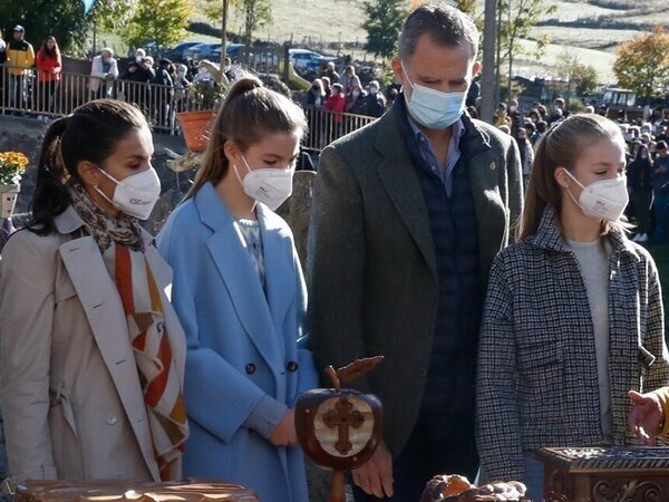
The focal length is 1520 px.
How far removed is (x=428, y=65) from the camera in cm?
438

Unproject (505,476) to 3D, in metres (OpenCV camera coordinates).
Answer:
(0.48, 0.63, 4.22)

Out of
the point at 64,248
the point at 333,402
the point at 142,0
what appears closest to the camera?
the point at 333,402

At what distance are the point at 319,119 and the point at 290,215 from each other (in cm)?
1548

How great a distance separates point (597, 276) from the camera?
4452 millimetres

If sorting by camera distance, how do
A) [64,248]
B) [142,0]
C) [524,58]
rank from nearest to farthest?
[64,248] → [142,0] → [524,58]

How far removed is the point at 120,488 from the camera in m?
2.91

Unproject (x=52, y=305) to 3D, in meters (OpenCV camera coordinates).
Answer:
(-0.73, 0.14, 3.95)

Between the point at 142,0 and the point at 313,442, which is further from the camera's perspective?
the point at 142,0

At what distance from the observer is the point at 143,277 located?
4031 mm

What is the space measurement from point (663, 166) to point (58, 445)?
19.0 metres

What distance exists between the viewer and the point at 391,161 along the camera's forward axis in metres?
4.44

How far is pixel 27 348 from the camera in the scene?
12.8ft

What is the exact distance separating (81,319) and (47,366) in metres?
0.15

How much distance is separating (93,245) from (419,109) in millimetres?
1066

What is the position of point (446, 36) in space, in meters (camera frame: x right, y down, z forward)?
(0.32, -0.61, 4.32)

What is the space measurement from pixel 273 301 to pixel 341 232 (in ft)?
0.92

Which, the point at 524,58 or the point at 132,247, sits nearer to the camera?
the point at 132,247

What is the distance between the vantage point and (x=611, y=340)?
439 cm

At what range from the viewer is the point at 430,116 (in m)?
4.44

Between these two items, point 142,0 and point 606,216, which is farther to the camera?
point 142,0

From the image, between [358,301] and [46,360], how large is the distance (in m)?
0.95

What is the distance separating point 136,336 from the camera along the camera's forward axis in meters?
3.99
